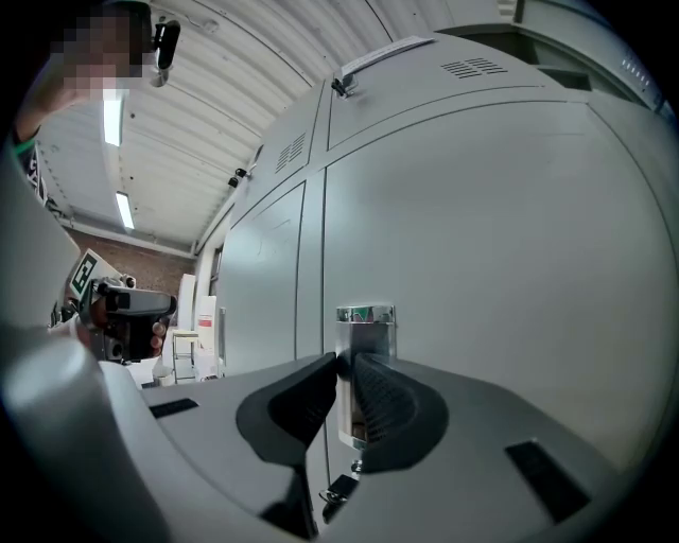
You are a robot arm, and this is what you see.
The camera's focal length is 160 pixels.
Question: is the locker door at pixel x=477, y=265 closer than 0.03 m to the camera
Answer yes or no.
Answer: no

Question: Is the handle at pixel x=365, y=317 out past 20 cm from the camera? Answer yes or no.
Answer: no

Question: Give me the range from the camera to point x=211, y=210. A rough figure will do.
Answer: 228 cm

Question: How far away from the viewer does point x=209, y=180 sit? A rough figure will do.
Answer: 165 cm

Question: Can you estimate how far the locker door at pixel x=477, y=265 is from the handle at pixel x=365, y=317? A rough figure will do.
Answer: 8 cm

